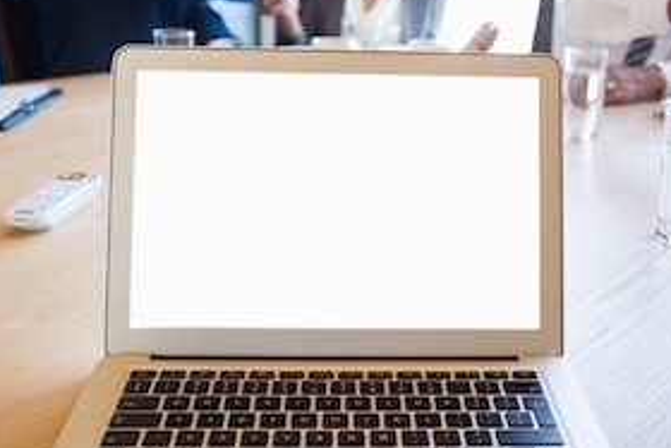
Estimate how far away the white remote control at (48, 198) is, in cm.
93.8
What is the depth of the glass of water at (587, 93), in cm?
133.6
